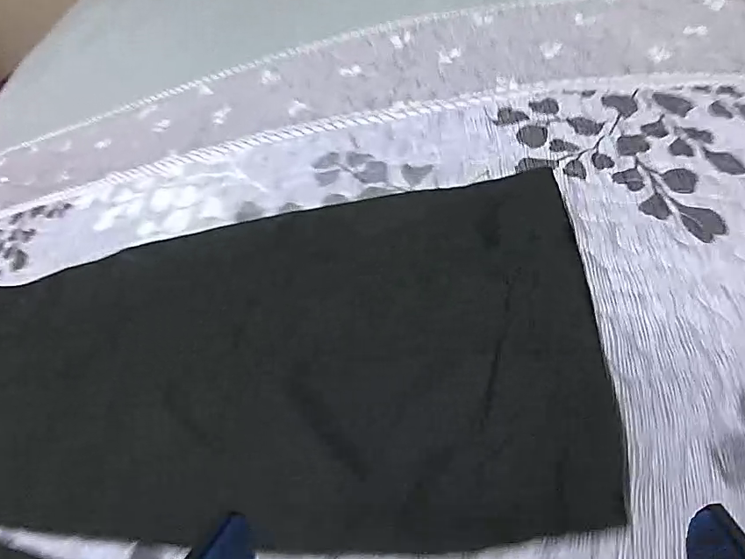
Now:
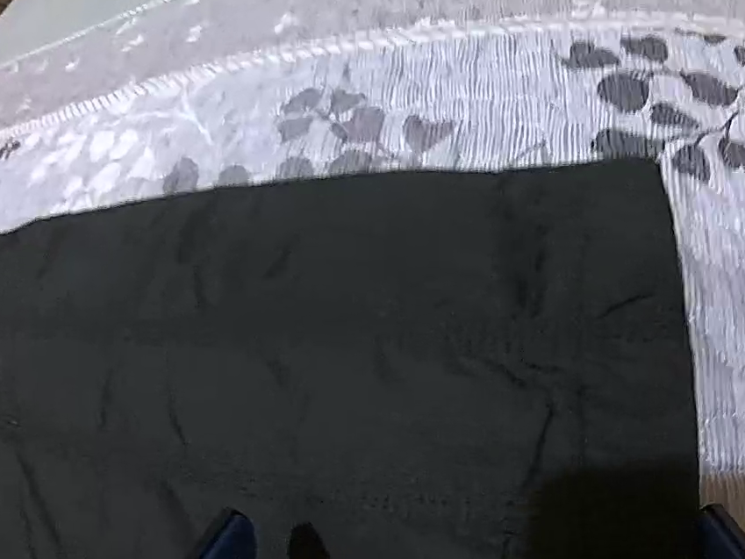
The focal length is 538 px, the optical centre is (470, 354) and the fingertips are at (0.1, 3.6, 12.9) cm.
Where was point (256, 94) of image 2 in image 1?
[291, 158]
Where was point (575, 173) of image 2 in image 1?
[507, 179]
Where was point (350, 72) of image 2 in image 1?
[356, 139]
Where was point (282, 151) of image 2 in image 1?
[322, 191]
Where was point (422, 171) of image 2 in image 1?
[416, 192]
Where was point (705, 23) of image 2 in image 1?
[583, 83]
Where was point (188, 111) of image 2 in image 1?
[238, 172]
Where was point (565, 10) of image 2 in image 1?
[491, 87]
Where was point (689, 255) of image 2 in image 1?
[577, 218]
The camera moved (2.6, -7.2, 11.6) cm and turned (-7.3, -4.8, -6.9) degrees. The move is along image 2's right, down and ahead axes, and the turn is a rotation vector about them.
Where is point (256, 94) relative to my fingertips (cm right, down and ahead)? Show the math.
Match in image 1: (291, 158)
Lens distortion: too large to triangulate
Depth by eye ≈ 22.9 cm
Right of the camera ≈ -10.6 cm
Down from the camera ≈ -12.9 cm
From the fingertips = (right, down, depth) - fingertips = (-10.6, -12.9, 22.9) - (0.1, 3.6, 12.9) = (-10.7, -16.5, 10.0) cm
Would the fingertips close on that exact spot? no
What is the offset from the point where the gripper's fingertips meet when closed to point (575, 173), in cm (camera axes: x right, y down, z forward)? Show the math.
Match in image 1: (507, 179)
Lens distortion: small
Without the rotation = (507, 179) rotated by (7.3, 4.8, 6.9) degrees = (582, 106)
Shift in y = 106 - 173 = -67 px
Pixels from centre = 106 - 354 = -248 px
Depth = (focal length * move down - pixels from centre * move ahead) / shift = (538 * (-7.2) - (-248) * 11.6) / (-67) = (-3873.6 - (-2876.8)) / (-67) = -996.8 / (-67) = 14.9 cm
Right of the camera ≈ 3.0 cm
Down from the camera ≈ -5.3 cm
From the fingertips = (right, down, depth) - fingertips = (3.0, -5.3, 14.9) - (0.1, 3.6, 12.9) = (2.9, -8.9, 2.0) cm
Would the fingertips close on that exact spot? no
